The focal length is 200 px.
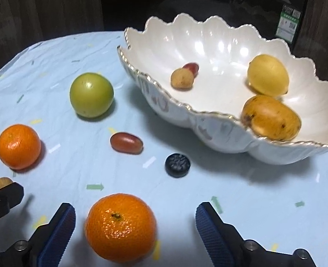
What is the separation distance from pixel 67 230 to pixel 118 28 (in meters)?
0.67

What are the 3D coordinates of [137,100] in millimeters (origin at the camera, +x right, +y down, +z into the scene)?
(-31, -40, 233)

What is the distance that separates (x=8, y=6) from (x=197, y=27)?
48.3cm

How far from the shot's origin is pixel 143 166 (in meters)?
0.17

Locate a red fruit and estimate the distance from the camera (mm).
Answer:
[191, 68], 252 mm

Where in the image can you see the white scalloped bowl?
(229, 136)

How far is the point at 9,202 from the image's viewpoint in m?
0.11

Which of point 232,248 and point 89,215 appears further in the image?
point 89,215

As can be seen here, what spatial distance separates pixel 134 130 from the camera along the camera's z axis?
200 mm

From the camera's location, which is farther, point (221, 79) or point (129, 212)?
point (221, 79)

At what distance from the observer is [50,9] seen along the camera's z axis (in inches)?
17.48

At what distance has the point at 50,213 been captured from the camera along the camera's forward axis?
0.433ft

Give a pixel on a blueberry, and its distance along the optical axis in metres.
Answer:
[177, 165], 0.164 metres

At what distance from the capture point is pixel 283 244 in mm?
127

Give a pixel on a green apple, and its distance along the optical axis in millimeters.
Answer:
(91, 95), 184 millimeters

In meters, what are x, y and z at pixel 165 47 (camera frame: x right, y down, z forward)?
(0.005, -0.127, 0.274)

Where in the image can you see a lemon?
[267, 75]

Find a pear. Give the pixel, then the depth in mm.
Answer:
[271,118], 178 mm

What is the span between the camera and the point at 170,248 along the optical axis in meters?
0.13

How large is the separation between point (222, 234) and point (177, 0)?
542 millimetres

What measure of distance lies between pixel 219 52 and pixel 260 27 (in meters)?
0.20

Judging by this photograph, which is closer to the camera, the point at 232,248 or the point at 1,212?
the point at 232,248

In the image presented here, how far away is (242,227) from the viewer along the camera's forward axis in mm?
139
